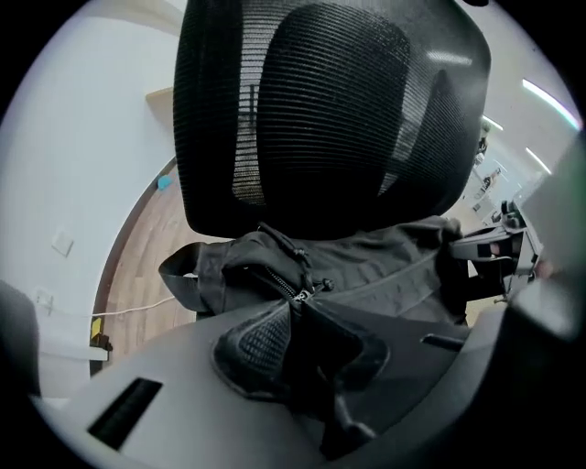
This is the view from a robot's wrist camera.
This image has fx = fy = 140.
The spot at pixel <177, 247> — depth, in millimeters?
That's 596 mm.
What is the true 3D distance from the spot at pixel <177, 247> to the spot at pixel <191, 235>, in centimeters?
Somewhere around 10.1 cm.
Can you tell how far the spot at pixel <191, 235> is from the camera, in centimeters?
Somewhere near 65.5 cm.
